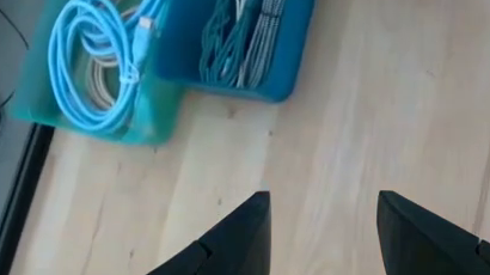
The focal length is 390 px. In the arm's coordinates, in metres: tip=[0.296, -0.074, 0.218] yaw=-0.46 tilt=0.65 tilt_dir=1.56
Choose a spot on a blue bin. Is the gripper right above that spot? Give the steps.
Blue bin: at (181, 31)
Where the gripper would land: (387, 219)
Error right in the picture ≈ -0.189 m
Error up in the picture ≈ 0.185 m
Picture right, in the arm's axes = (cos(yaw), sin(yaw)) = (cos(-0.46), sin(-0.46)) = (0.896, -0.444)
Picture up, in the arm's axes = (-sin(yaw), cos(yaw)) = (0.444, 0.896)
Move = error right · picture right + error up · picture up = -0.189 · (0.896, -0.444) + 0.185 · (0.444, 0.896) = (-0.087, 0.250) m
Goal = tip + move = (0.296, -0.074) + (-0.087, 0.250) = (0.209, 0.176) m
Distance to move = √((-0.087)² + 0.250²) = 0.265 m
Lined up (within 0.02 m)? 0.265 ≥ 0.02, so no
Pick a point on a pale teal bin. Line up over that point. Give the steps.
Pale teal bin: at (161, 103)
Where the gripper would land: (387, 219)
Error right in the picture ≈ -0.216 m
Error up in the picture ≈ 0.117 m
Picture right, in the arm's axes = (cos(yaw), sin(yaw)) = (cos(-0.46), sin(-0.46)) = (0.896, -0.444)
Picture up, in the arm's axes = (-sin(yaw), cos(yaw)) = (0.444, 0.896)
Move = error right · picture right + error up · picture up = -0.216 · (0.896, -0.444) + 0.117 · (0.444, 0.896) = (-0.142, 0.201) m
Goal = tip + move = (0.296, -0.074) + (-0.142, 0.201) = (0.154, 0.127) m
Distance to move = √((-0.142)² + 0.201²) = 0.246 m
Already lined up (within 0.02 m)? 0.246 ≥ 0.02, so no
